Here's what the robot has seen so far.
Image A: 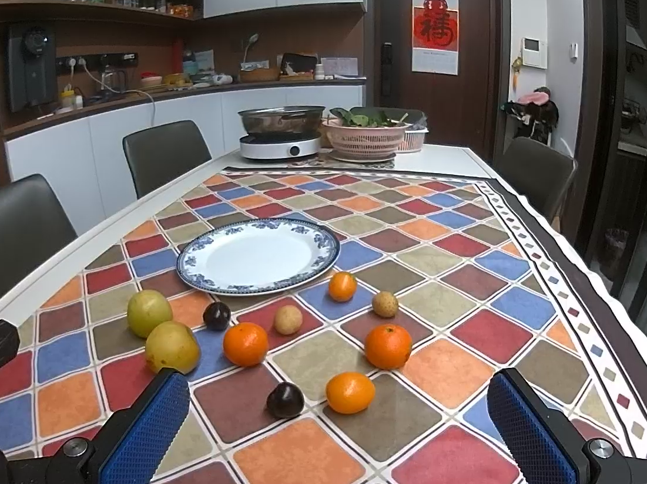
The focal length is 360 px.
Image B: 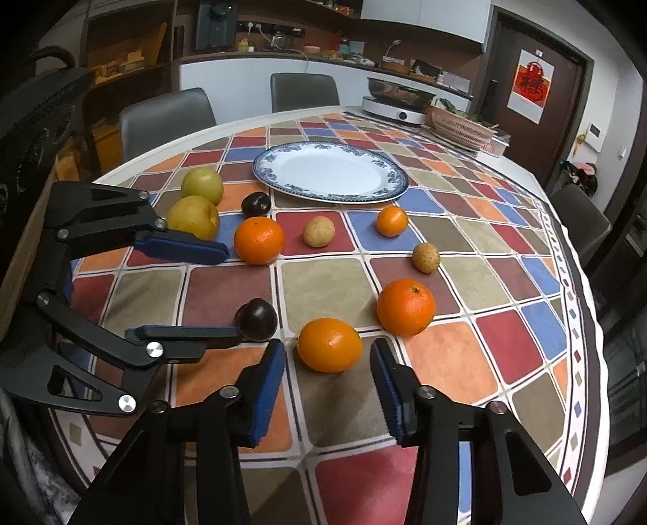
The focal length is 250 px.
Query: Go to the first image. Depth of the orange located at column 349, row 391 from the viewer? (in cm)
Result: The distance between the camera and the orange located at column 349, row 391 comes out to 24.6 cm.
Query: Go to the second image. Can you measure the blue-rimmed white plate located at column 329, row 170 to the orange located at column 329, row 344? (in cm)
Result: The distance separating the blue-rimmed white plate located at column 329, row 170 and the orange located at column 329, row 344 is roughly 27.6 cm.
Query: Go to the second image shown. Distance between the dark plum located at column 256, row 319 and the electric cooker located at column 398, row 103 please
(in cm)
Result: In the real scene, the dark plum located at column 256, row 319 and the electric cooker located at column 398, row 103 are separated by 85.9 cm, point to point.
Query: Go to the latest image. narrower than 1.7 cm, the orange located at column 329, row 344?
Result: no
